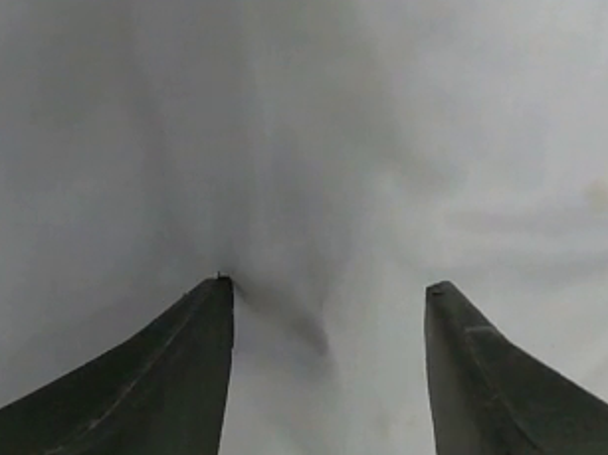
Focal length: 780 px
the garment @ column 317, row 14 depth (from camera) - 18 cm
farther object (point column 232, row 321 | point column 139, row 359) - point column 232, row 321
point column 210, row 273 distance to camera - 17 cm
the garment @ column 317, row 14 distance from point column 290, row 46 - 1 cm
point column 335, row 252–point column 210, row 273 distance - 3 cm
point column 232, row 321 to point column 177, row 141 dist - 4 cm
